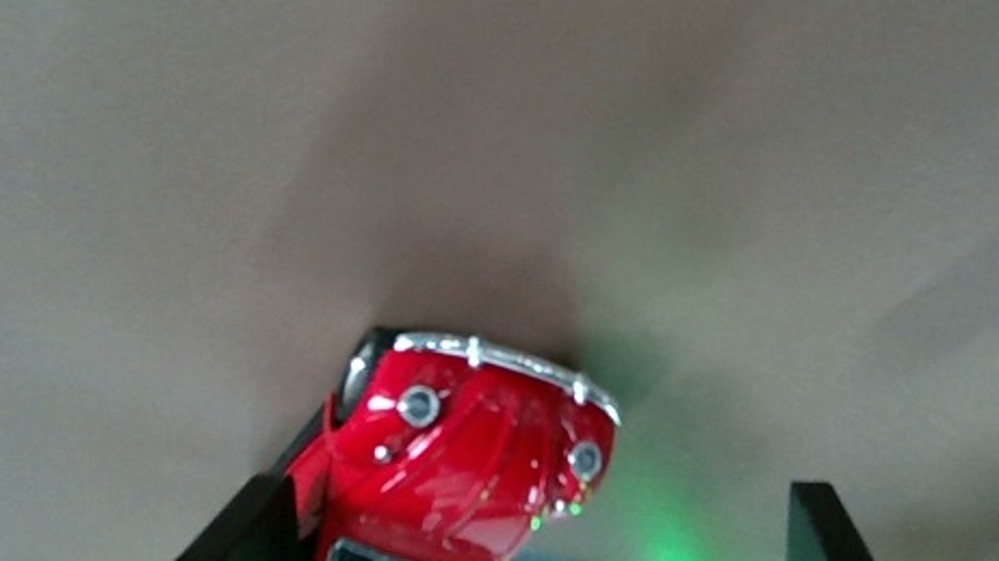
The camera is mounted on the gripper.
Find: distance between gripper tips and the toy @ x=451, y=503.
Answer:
The toy @ x=451, y=503 is 3.1cm away.
